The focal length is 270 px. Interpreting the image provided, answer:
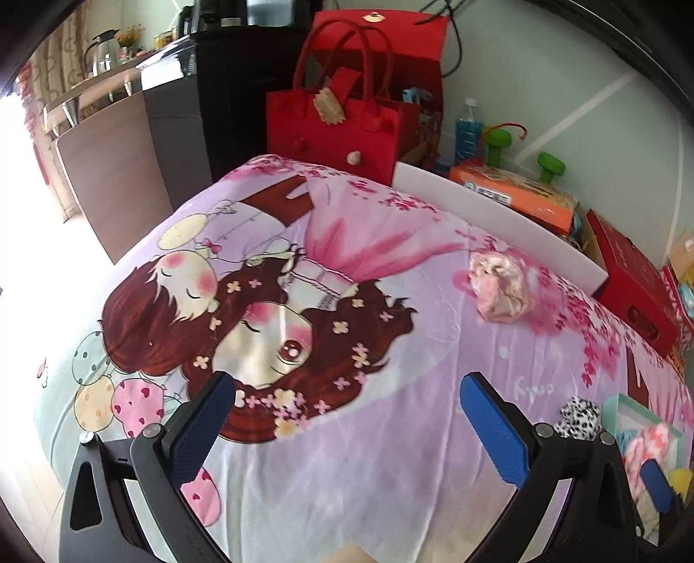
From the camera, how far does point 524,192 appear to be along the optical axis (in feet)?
1.120

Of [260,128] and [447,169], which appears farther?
[447,169]

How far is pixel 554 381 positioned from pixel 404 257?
0.729 feet

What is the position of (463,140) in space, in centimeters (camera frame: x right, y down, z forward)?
(27.2, -36.4, 49.4)

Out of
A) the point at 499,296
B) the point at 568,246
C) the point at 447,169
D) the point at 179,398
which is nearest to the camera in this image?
the point at 179,398

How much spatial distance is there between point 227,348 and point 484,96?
2.303ft

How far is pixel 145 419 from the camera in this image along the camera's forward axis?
158 millimetres

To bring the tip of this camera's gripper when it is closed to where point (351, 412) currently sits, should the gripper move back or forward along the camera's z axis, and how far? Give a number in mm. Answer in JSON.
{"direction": "forward", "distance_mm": 55}

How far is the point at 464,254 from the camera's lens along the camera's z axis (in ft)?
1.003

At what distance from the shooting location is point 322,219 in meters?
0.317

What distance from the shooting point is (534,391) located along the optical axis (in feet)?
0.664

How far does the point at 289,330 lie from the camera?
0.732 feet

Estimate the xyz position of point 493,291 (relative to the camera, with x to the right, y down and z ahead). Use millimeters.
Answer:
(141, -6, 227)

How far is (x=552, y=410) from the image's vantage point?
0.189m

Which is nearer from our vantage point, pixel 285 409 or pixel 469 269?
pixel 285 409

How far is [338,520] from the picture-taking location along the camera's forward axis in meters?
0.135

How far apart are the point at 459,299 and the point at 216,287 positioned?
24.6 cm

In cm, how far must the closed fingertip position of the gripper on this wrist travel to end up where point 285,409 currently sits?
8.4

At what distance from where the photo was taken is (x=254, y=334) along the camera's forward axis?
217 millimetres

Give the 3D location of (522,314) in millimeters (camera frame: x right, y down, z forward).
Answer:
(184, 17, 233)

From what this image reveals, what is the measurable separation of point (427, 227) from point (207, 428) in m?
0.328

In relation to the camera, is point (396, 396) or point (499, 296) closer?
point (396, 396)

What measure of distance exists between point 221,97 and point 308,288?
44.6cm

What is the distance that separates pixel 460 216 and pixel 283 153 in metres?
0.369

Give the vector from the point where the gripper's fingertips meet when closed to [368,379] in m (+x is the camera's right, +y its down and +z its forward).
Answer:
(0.018, 0.029, 0.072)

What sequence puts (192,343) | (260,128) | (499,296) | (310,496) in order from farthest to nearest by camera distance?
(260,128)
(499,296)
(192,343)
(310,496)

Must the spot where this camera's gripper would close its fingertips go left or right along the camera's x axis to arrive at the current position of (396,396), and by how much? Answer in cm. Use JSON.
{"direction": "right", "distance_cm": 4.0}
